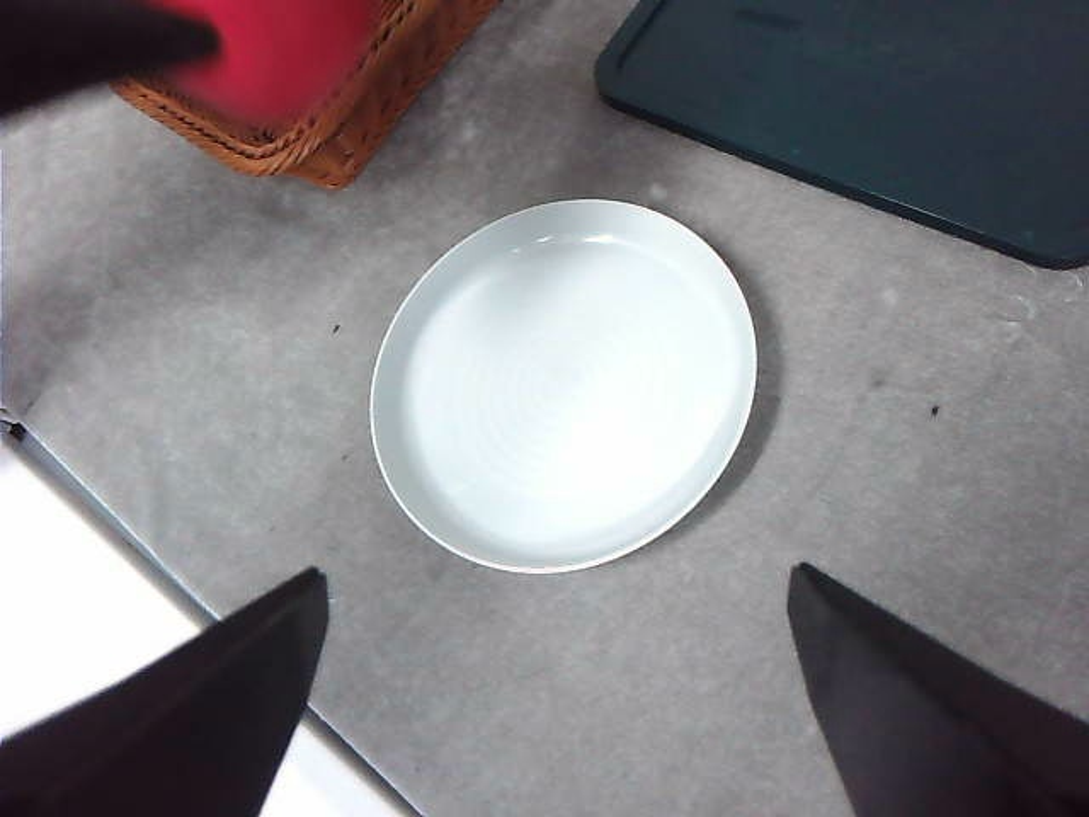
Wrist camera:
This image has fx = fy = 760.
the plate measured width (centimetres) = 19
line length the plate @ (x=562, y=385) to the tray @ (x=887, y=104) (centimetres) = 21
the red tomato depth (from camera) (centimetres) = 24
